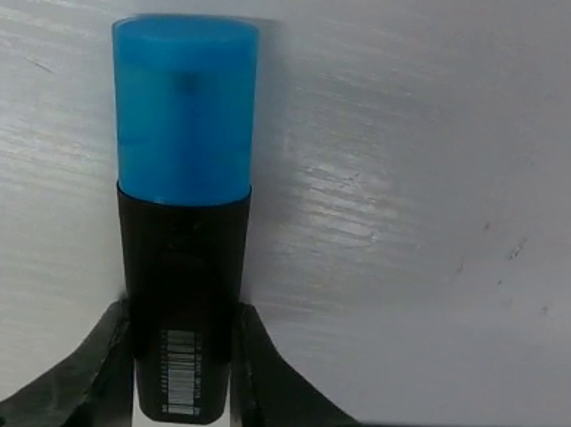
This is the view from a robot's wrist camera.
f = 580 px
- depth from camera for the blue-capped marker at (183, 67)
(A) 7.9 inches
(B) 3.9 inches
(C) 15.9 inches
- B
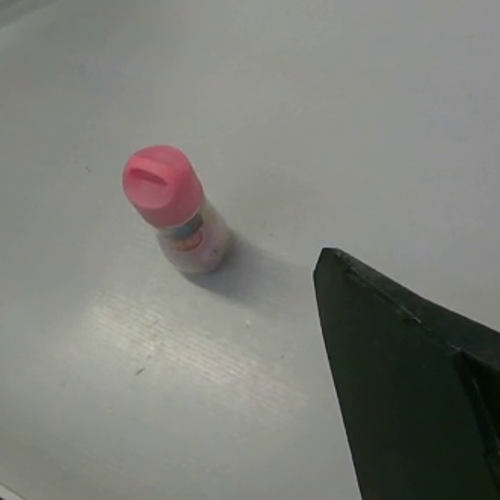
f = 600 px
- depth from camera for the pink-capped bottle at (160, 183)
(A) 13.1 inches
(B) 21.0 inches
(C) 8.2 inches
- A
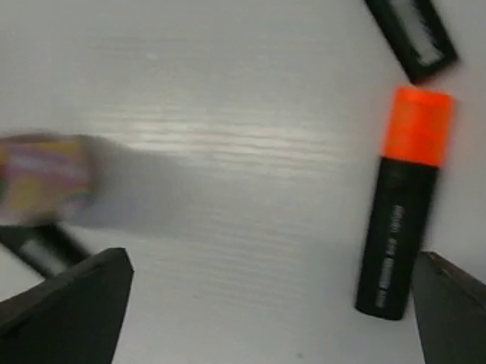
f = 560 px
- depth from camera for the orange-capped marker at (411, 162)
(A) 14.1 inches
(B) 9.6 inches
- B
